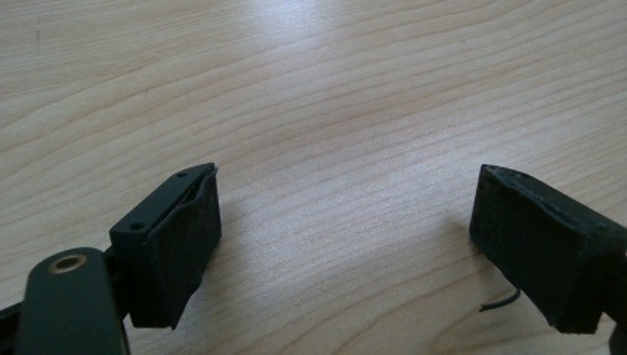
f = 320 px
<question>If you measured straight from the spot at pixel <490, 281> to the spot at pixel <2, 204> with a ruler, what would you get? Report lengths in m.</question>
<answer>Estimated: 0.163 m.</answer>
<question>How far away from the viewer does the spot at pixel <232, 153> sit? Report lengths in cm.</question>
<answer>11.8 cm.</answer>
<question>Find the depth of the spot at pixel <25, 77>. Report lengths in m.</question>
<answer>It's roughly 0.133 m from the lens.</answer>
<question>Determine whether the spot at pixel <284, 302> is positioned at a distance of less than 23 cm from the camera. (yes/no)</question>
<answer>Yes.</answer>
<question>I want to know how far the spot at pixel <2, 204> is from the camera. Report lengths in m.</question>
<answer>I'd estimate 0.110 m.</answer>
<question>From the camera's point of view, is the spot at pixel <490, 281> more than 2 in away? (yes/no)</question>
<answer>Yes.</answer>
